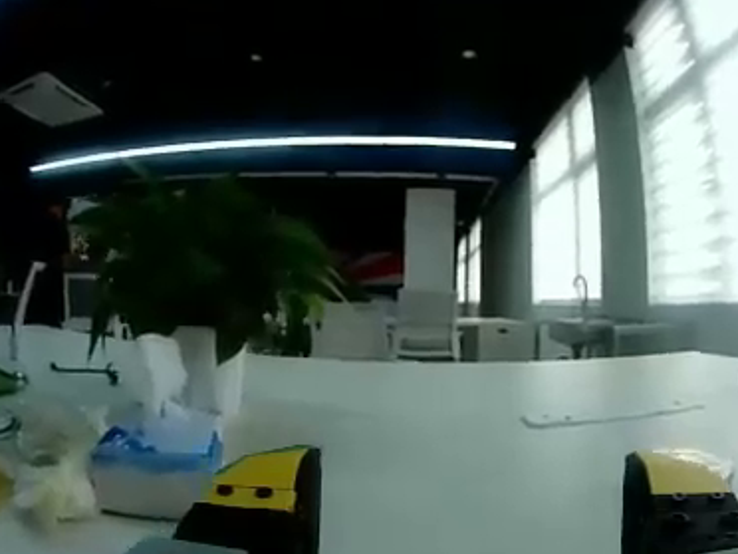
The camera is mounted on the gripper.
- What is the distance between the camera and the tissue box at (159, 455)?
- 24.9 centimetres or so.
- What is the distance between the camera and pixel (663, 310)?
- 175.8 centimetres or so.
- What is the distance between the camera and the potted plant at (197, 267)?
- 39.8 centimetres or so.
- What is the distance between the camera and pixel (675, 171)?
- 166.7 centimetres or so.
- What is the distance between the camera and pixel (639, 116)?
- 198.1 centimetres or so.
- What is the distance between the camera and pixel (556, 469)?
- 34.6 centimetres or so.
